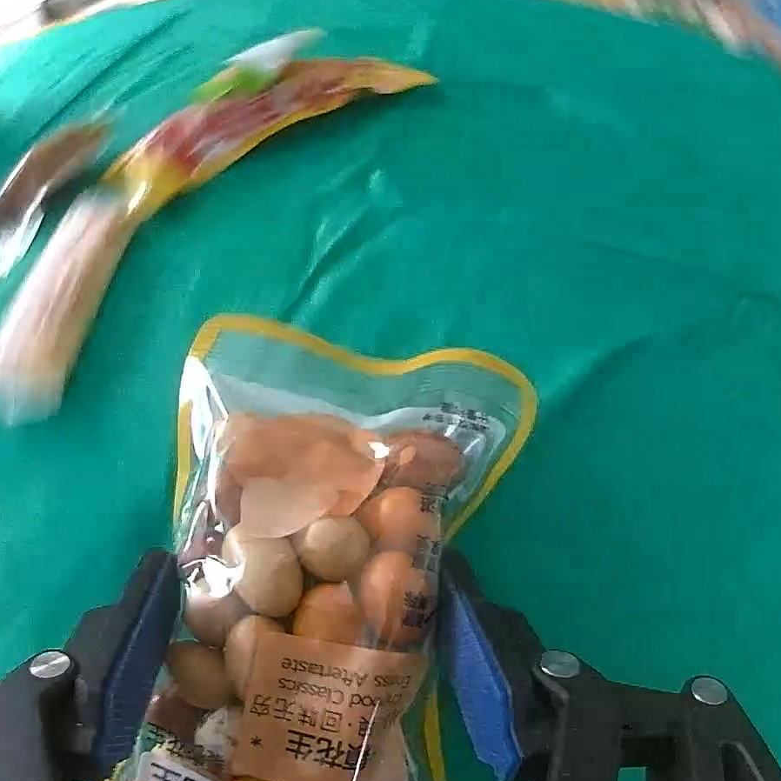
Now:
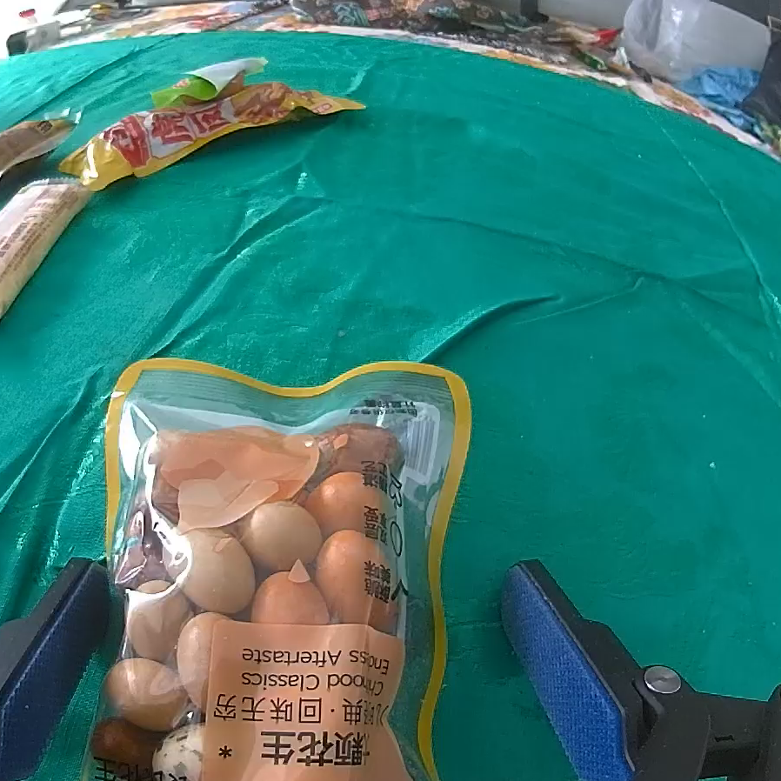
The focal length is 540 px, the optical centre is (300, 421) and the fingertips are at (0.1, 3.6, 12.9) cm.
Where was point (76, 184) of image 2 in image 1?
[125, 208]
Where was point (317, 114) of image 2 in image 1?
[383, 94]
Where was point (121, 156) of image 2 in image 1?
[170, 167]
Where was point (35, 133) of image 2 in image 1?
[74, 141]
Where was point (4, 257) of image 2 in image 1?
[59, 307]
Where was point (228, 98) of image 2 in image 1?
[281, 84]
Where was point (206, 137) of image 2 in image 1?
[262, 133]
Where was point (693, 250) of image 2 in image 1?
out of view
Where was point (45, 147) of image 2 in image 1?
[88, 157]
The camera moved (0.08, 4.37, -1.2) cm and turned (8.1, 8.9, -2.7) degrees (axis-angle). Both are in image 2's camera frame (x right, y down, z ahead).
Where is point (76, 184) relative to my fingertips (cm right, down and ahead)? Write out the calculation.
Same point in image 1: (125, 208)
Lens distortion: too large to triangulate
Depth by eye ≈ 21.8 cm
Right of the camera ≈ -10.4 cm
Down from the camera ≈ -11.0 cm
Offset = (right, down, depth) - fingertips = (-10.4, -11.0, 21.8) - (0.1, 3.6, 12.9) = (-10.5, -14.6, 8.9) cm
If I closed now, would that point be between the fingertips? no
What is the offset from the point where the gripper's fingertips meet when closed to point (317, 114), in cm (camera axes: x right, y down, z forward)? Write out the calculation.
Same point in image 1: (383, 94)
Lens distortion: large, but it mostly cancels out here
Without the rotation = (383, 94) rotated by (-8.1, -8.9, 2.7) degrees = (308, 196)
Disparity in y = 196 - 114 = 82 px
Pixels from centre = 196 - 421 = -225 px
Depth = (focal length * move down - pixels from centre * move ahead) / disparity = (540 * 4.37 - (-225) * (-1.2)) / 82 = (2359.8 - 270) / 82 = 2089.8 / 82 = 25.5 cm
Right of the camera ≈ 0.9 cm
Down from the camera ≈ -16.4 cm
Offset = (right, down, depth) - fingertips = (0.9, -16.4, 25.5) - (0.1, 3.6, 12.9) = (0.8, -20.0, 12.6) cm
If I closed now, would that point be between the fingertips? no
